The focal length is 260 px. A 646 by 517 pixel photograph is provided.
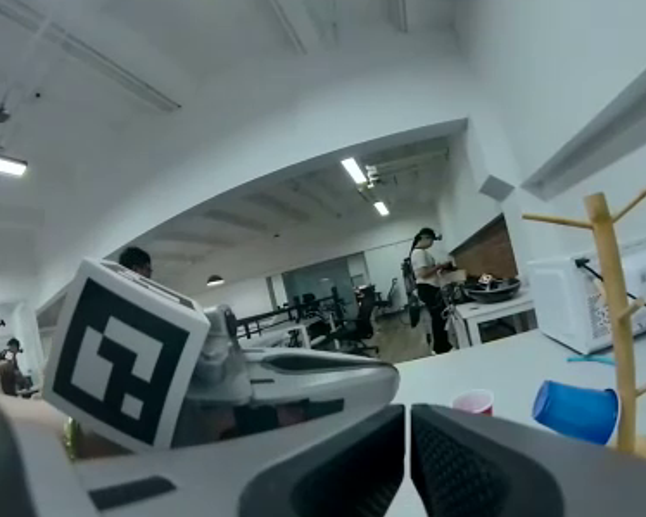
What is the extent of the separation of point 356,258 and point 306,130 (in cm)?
336.6

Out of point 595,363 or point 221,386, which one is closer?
point 221,386

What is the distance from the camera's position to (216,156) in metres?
2.44

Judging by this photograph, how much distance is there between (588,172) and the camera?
0.81m

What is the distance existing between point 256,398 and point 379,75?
2485mm

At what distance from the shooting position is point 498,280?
134.9 centimetres

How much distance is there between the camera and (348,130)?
1999mm

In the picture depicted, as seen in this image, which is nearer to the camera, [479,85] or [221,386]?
[221,386]

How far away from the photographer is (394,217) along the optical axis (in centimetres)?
508.3

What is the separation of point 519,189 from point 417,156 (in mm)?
2592

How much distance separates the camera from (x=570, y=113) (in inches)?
27.62

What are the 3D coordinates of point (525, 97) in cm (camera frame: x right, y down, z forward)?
(105.5, -94.8, 102.9)

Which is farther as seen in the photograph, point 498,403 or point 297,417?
point 498,403

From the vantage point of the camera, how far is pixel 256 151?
2283mm

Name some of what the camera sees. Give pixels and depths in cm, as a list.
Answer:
- blue cup [577,410]: 14.3 cm
- tree [617,322]: 13.4 cm

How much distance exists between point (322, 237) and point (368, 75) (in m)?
3.70

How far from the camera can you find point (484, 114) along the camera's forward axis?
5.127 feet

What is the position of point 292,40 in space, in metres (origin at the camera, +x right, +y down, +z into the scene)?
(-0.404, -1.985, 2.107)
